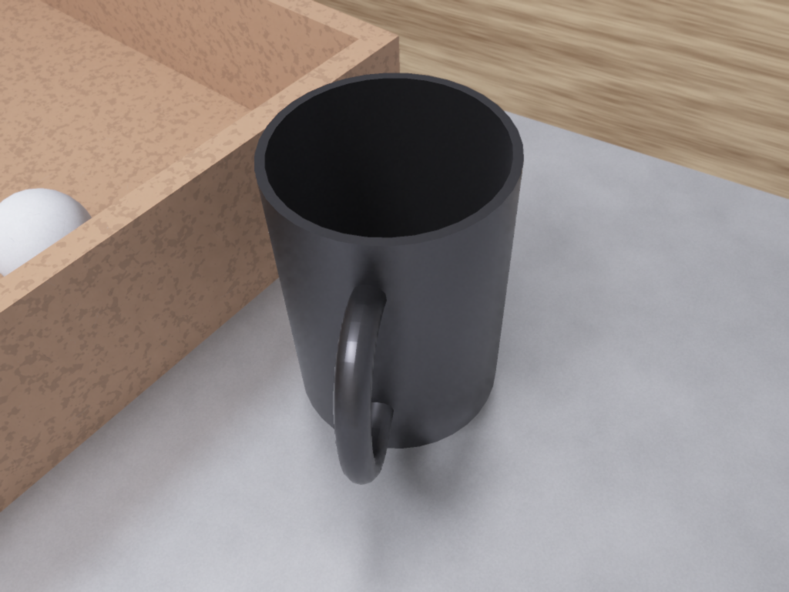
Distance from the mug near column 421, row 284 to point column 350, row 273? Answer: Approximately 0.019 m.
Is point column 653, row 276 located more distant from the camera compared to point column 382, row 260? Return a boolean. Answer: True
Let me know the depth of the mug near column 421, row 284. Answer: Around 0.198 m.
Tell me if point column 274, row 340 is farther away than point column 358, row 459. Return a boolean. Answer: True
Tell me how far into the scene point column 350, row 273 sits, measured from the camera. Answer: Somewhere near 0.195 m.
